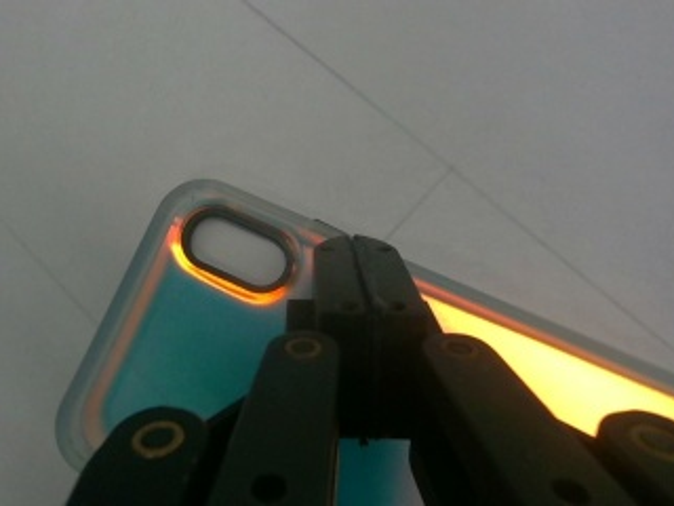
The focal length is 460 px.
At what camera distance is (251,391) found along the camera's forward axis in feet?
0.199

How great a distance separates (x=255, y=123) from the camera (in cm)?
12.3

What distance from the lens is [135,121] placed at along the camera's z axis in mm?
125

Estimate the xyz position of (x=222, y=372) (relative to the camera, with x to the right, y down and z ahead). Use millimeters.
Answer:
(-29, 30, 113)

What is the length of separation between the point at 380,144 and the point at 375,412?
2.81 inches

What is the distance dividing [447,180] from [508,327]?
0.040 meters

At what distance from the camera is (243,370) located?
113 mm

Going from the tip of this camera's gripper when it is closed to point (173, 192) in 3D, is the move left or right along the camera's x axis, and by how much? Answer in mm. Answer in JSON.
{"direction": "left", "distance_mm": 46}

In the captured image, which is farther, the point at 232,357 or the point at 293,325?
the point at 232,357

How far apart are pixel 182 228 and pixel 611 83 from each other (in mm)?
118

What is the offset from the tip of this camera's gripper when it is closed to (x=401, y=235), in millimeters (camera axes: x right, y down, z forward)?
(14, -11, 5)

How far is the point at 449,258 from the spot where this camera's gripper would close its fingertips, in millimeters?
27

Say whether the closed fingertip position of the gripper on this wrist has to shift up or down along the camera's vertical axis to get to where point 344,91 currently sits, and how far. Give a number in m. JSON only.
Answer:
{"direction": "up", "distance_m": 0.050}

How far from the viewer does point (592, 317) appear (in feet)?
0.371

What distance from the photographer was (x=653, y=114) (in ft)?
0.396

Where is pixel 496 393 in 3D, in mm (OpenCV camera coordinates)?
(21, 19, 62)

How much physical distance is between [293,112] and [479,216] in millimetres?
56

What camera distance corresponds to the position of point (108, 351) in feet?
0.376

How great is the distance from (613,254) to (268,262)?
85mm

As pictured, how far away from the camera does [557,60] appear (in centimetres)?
12.4

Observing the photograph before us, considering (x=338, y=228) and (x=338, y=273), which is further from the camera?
(x=338, y=228)

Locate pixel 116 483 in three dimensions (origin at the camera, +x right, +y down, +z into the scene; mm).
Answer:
(-24, 25, 47)

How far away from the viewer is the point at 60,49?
0.423ft

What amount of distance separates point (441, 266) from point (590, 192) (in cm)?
4.2

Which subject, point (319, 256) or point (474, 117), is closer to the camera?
point (319, 256)
